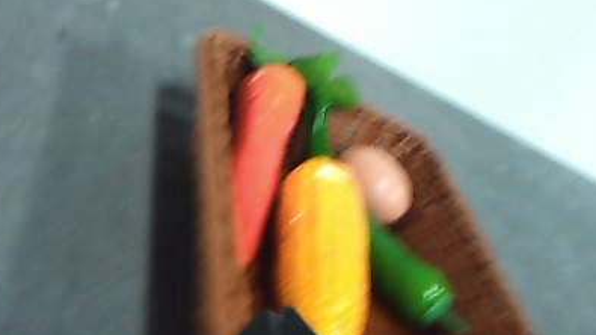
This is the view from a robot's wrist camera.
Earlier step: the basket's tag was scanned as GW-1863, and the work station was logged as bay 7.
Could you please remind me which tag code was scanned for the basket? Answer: The scanned tag code was GW-1863.
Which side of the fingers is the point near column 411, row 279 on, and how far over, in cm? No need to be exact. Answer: right: 7 cm
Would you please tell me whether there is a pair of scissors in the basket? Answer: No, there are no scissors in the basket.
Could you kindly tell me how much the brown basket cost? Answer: I'm sorry, but I can't tell the basket's price from the photo.
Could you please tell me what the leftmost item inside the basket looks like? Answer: It looks like a red-orange carrot.
